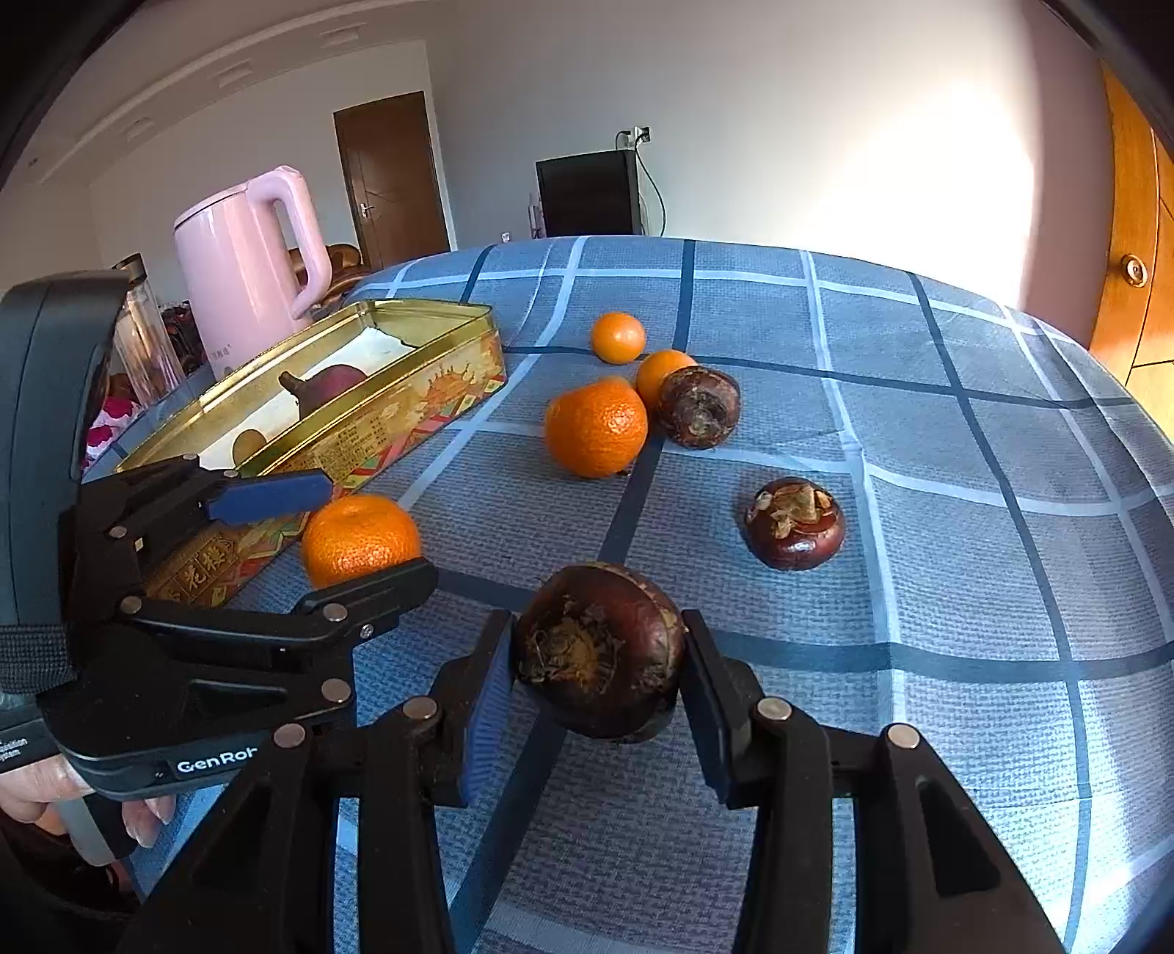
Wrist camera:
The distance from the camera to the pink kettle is 32.0 cm.
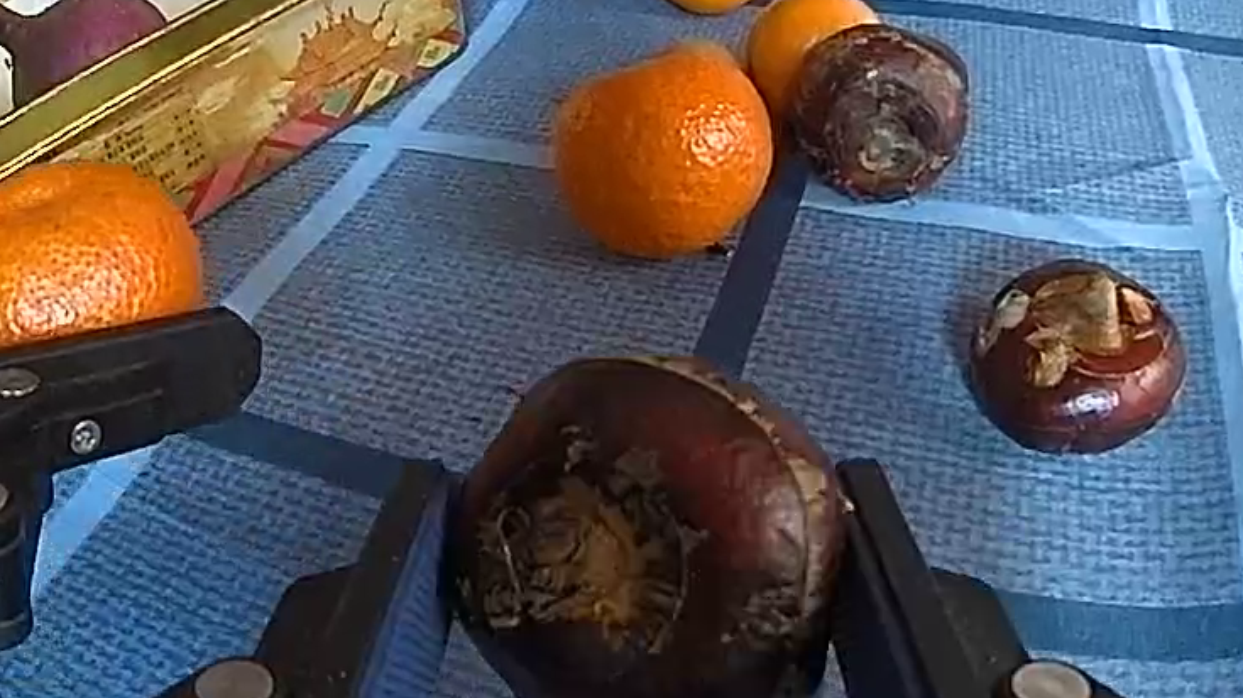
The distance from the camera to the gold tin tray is 27.0 cm.
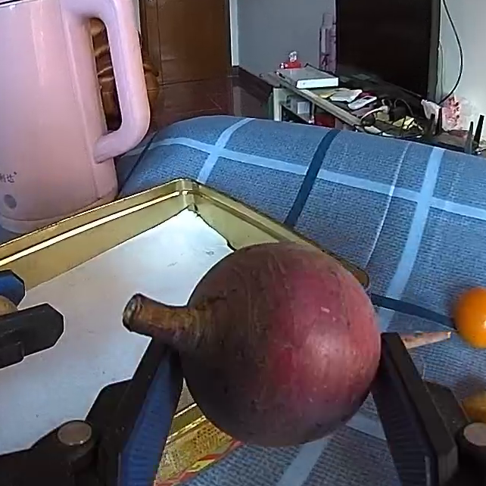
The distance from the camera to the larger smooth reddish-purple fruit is 8.9 cm.
